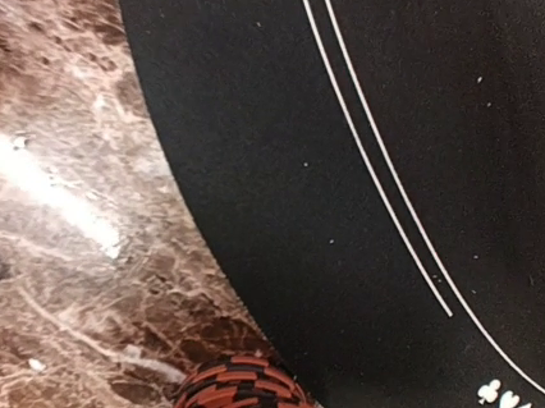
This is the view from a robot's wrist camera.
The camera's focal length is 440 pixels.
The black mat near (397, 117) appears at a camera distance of 10.7 centimetres.
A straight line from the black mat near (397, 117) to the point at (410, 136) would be 0.6 centimetres long.
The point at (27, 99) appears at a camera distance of 10.1 centimetres.
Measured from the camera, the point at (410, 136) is 10.8 centimetres away.
